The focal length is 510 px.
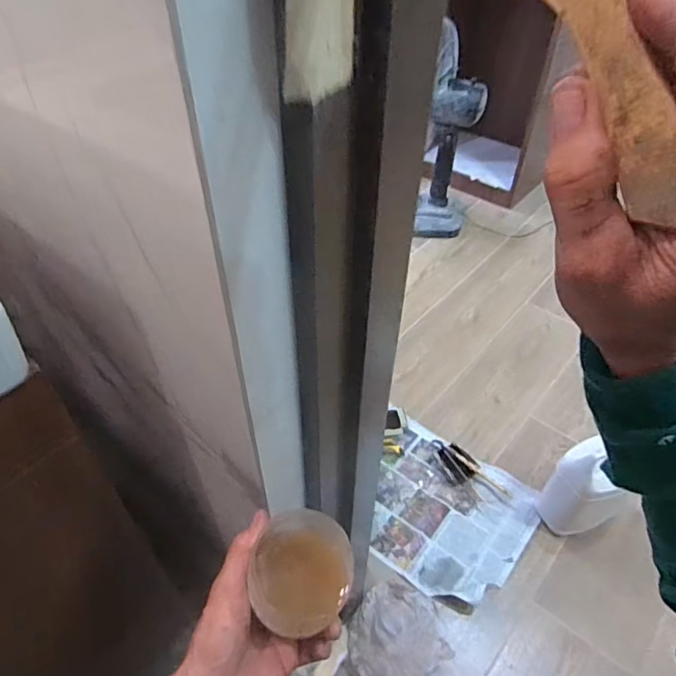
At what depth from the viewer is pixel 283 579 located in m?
0.392

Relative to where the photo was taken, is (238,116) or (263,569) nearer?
(238,116)

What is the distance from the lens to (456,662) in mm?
923

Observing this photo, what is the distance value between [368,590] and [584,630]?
1.382 feet

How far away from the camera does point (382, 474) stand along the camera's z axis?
1201 mm

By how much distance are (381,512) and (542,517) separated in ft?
1.141

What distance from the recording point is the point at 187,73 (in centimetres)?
22.7

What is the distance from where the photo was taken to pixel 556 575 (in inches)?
41.30

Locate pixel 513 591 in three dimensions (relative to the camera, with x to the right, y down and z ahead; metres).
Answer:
(0.349, 0.504, 1.015)

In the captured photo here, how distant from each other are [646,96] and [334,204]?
0.223 metres

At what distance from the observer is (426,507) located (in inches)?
44.97

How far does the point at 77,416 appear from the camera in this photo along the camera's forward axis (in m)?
0.792

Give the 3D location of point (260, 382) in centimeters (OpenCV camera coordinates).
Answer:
(-5.9, 3.4, 38.9)

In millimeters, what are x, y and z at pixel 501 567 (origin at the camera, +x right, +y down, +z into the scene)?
(332, 468, 1039)

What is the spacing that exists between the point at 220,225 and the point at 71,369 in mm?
544

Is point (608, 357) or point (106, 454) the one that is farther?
point (106, 454)

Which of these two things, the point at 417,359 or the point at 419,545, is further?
the point at 417,359

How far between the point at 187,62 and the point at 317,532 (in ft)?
1.085

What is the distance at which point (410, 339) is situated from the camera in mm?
1520

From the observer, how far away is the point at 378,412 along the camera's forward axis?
1.749 feet

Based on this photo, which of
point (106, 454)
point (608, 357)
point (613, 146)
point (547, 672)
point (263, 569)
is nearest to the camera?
point (613, 146)

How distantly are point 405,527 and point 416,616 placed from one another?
18.4 cm

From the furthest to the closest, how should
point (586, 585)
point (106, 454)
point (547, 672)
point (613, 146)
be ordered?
point (586, 585)
point (547, 672)
point (106, 454)
point (613, 146)
